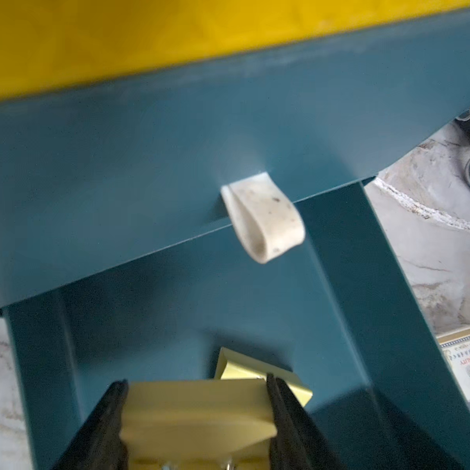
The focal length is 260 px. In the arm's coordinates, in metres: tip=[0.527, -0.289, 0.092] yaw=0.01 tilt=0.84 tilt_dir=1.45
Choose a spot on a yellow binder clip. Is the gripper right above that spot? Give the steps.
Yellow binder clip: pixel (192, 410)
Where the gripper would land: (198, 393)
Error right in the image ≈ -0.004 m
Error up in the image ≈ -0.002 m
Image right, in the arm's axes = (cos(yaw), sin(yaw)) = (cos(0.01), sin(0.01)) = (1.000, 0.010)
Image up, in the arm's axes = (-sin(yaw), cos(yaw)) = (-0.010, 1.000)
Move = error right × image right + error up × image up = -0.004 × (1.000, 0.010) + (-0.002) × (-0.010, 1.000) = (-0.004, -0.002) m
Goal = tip + move = (0.527, -0.289) + (-0.004, -0.002) = (0.523, -0.291) m
Length of the move = √((-0.004)² + (-0.002)²) = 0.004 m
Lined up (within 0.02 m)? 0.004 < 0.02, so yes
